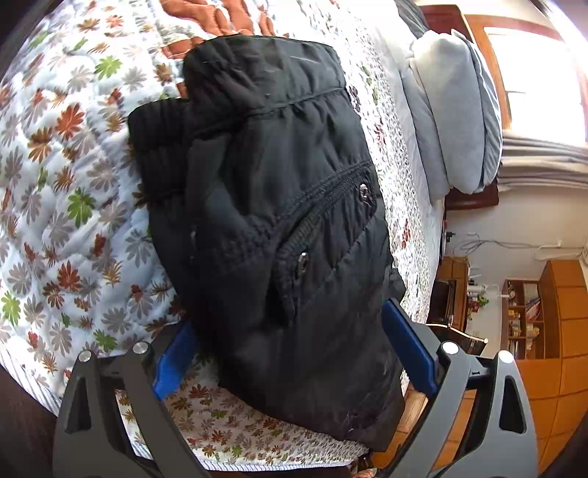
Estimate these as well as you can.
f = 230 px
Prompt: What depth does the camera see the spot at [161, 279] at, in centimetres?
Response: 9.7 centimeters

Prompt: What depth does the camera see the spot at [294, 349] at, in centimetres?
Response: 12.4 centimeters

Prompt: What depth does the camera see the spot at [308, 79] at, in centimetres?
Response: 9.6 centimeters

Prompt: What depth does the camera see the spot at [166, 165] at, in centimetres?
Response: 7.9 centimeters

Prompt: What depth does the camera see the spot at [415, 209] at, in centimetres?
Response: 69.7 centimeters

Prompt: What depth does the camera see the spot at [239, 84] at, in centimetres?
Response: 6.2 centimeters

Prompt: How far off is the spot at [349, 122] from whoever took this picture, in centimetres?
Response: 14.1 centimeters

